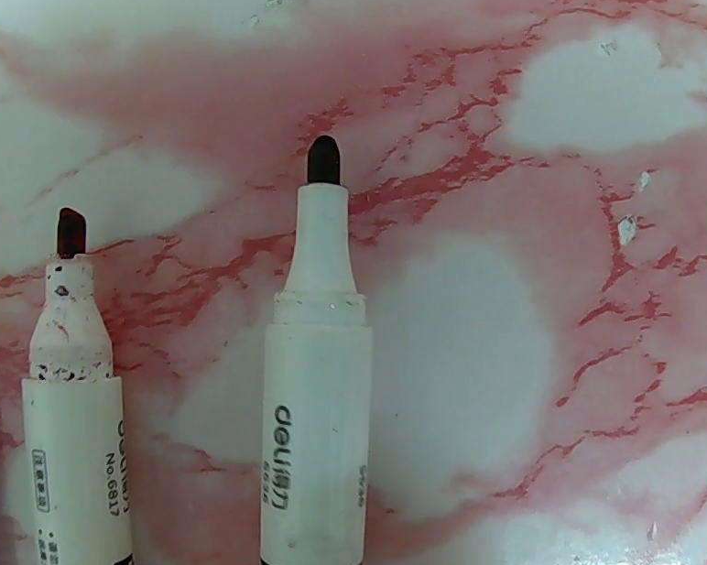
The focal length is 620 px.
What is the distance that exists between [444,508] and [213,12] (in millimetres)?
90

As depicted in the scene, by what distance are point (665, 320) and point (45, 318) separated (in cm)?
9.7

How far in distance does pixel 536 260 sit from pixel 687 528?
2.19 inches

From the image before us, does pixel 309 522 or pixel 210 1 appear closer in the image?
pixel 309 522

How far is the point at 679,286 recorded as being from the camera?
9.4 cm

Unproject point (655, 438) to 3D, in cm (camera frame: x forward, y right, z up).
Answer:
(9.2, 5.1, -2.5)

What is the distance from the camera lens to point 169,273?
0.094 metres

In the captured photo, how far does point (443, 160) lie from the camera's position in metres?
0.095

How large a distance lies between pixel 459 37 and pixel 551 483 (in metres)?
0.074

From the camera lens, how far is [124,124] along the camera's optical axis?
0.313 feet

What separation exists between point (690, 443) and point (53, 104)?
125mm

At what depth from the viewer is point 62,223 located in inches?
3.36

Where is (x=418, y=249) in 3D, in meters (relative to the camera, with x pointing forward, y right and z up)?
(0.094, 0.010, 0.005)

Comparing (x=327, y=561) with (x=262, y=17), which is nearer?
(x=327, y=561)

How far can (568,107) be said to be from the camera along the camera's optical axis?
9.6 cm

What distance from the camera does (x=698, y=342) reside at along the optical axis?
0.093 m

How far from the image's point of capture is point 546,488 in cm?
9.1

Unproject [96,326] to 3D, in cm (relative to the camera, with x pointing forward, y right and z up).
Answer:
(8.4, -3.7, -0.6)

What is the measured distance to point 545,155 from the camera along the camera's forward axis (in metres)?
0.095
